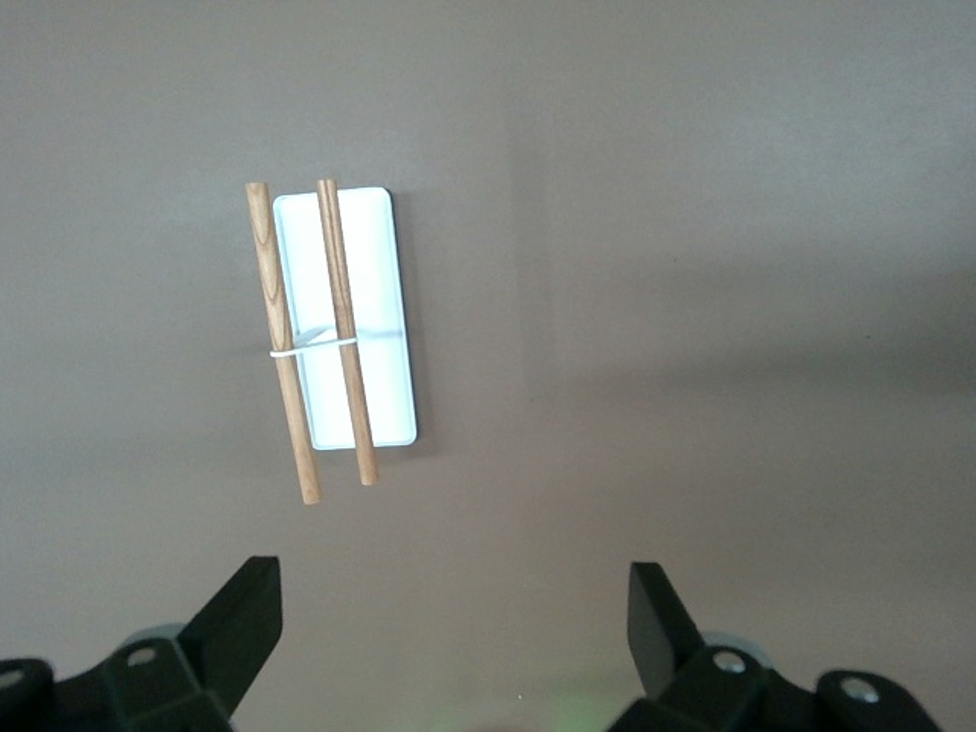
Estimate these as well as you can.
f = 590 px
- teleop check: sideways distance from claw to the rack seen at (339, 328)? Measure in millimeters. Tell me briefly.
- Roughly 107 mm to the left.
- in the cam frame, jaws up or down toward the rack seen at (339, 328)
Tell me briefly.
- Up from the camera's view.
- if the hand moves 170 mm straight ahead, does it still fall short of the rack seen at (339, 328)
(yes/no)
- yes
